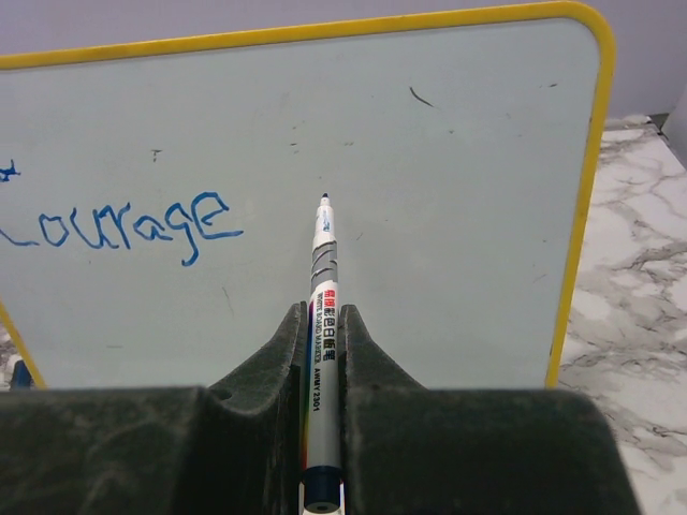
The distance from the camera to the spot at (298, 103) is 19 centimetres.
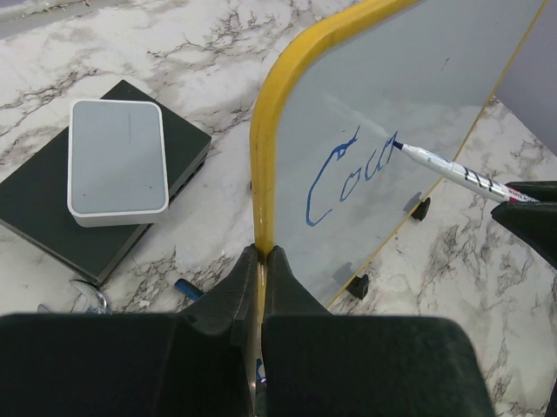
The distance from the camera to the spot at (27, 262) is 28 centimetres.
